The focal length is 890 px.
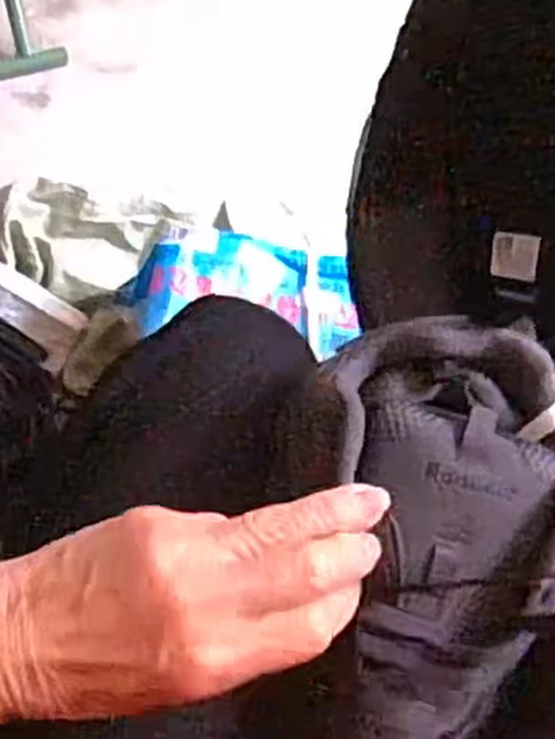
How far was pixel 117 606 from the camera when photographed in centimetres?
29.6

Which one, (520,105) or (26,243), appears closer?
(520,105)

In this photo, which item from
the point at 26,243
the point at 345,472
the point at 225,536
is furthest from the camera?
the point at 26,243

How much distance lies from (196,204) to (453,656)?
65.5 cm

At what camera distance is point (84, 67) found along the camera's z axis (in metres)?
1.179

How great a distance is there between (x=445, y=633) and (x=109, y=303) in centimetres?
59.8

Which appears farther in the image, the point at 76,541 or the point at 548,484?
the point at 548,484

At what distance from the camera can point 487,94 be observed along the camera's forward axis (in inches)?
19.89

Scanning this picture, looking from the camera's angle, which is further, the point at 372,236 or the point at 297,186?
the point at 297,186

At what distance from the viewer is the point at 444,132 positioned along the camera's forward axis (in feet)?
1.712

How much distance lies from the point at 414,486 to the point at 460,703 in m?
0.090

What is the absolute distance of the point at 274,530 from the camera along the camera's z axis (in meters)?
0.321

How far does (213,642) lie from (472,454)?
0.455 ft

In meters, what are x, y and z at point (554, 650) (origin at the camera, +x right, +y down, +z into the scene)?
(0.114, 0.117, 0.387)

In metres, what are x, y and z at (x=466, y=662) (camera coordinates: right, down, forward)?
(0.075, 0.118, 0.369)

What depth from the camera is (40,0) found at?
3.991ft

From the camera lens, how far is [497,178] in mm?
530

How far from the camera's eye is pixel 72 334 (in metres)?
0.898

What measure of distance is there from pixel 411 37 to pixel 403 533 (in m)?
0.275

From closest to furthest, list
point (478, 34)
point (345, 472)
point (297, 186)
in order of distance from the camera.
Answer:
point (345, 472) → point (478, 34) → point (297, 186)

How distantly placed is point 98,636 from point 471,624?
0.513ft

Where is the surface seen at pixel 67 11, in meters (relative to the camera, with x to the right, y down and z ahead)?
(-0.294, -0.500, 1.221)

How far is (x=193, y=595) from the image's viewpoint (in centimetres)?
29.7
